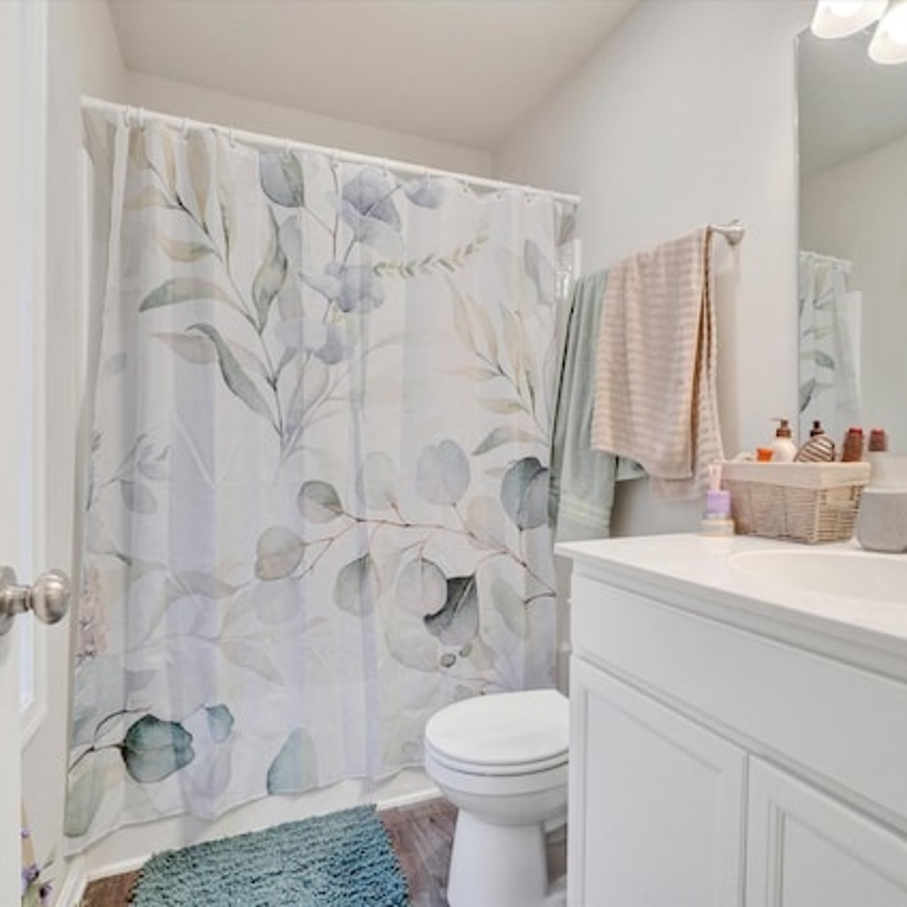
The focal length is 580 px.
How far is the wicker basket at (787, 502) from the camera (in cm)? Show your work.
Edge pixels: (721, 477), (871, 477)
Actual size ~ 29.3 cm
Apparent size = 871 - 721 = 150 px
Distance = focal length * actual size / apparent size = 580 * 29.3 / 150 = 113.3 cm
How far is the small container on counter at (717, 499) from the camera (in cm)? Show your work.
Edge pixels: (718, 462), (717, 536)
Actual size ~ 16.2 cm
Apparent size = sqrt((718 - 717)**2 + (536 - 462)**2) = 74 px
Distance = focal length * actual size / apparent size = 580 * 16.2 / 74 = 127.0 cm
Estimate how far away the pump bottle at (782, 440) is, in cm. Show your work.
Edge pixels: (781, 418), (786, 462)
Actual size ~ 9.6 cm
Apparent size = sqrt((786 - 781)**2 + (462 - 418)**2) = 44 px
Distance = focal length * actual size / apparent size = 580 * 9.6 / 44 = 126.5 cm
